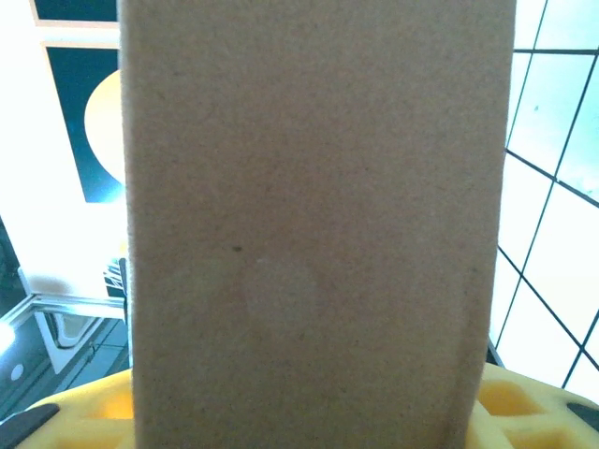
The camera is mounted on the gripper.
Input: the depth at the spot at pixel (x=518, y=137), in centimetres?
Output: Somewhere near 38.6 centimetres.
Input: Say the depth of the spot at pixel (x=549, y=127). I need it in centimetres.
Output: Its depth is about 33.1 centimetres.
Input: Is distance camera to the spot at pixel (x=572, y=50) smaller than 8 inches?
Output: nope
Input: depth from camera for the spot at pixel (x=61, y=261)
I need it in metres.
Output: Maybe 0.835 metres.
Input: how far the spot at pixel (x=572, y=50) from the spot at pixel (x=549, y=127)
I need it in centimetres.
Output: Around 6.2 centimetres.
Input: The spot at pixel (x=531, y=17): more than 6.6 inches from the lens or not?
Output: yep
